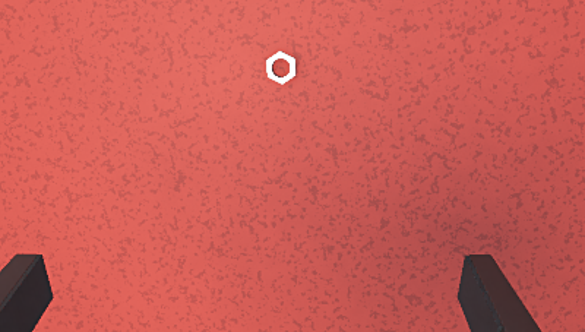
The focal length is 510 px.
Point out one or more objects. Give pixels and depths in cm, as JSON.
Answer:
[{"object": "nut", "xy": [271, 68], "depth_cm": 23.0}]

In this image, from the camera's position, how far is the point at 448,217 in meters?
0.247

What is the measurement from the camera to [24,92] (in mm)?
250

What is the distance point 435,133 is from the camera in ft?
0.780

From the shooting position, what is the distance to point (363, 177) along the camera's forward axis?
246 millimetres

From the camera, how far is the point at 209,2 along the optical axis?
9.13 inches

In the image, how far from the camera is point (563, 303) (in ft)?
0.829

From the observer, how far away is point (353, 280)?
259mm

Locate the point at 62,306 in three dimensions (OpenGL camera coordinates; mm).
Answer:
(-123, -74, -276)

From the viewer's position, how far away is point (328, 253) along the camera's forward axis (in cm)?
25.7

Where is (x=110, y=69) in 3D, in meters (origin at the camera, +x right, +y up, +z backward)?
(-0.087, 0.047, -0.243)
